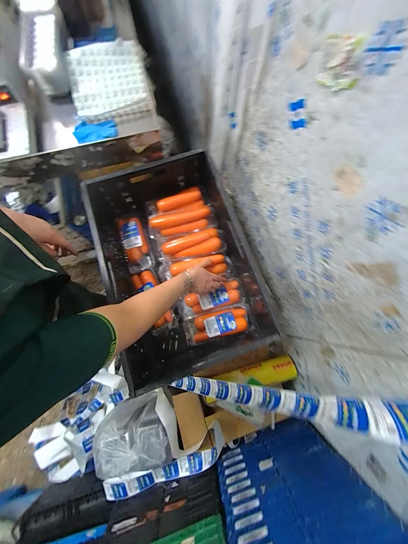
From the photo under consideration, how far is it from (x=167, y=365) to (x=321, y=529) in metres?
0.54

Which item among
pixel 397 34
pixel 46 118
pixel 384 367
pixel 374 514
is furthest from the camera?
pixel 46 118

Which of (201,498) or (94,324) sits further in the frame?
(201,498)

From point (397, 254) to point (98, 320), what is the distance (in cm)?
44.6

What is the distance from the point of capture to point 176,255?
2.262 ft

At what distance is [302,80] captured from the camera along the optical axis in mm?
353

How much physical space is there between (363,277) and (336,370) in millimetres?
319

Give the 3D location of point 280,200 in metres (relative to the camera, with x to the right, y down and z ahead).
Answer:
(0.199, -0.187, 0.531)

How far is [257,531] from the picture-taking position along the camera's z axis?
1.725 feet

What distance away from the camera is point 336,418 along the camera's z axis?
1.359ft

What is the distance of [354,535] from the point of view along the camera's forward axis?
461 mm

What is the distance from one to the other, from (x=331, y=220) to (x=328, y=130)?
0.15 m

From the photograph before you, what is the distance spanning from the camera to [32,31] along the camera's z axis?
1.880 feet

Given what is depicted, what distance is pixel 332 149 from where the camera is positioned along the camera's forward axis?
1.100ft

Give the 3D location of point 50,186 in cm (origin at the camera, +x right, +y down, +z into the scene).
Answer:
(-79.2, -44.0, 105.1)

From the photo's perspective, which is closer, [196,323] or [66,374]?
[66,374]

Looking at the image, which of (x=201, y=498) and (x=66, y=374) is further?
(x=201, y=498)

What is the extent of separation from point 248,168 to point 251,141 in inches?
3.21

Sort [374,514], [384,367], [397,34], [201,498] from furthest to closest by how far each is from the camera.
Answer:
[201,498]
[374,514]
[384,367]
[397,34]

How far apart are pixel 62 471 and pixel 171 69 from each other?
2.17 metres

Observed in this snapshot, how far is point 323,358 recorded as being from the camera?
0.59 meters

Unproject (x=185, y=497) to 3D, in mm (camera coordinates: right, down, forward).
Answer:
(-64, 790, 714)

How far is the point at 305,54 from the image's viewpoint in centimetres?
33.0
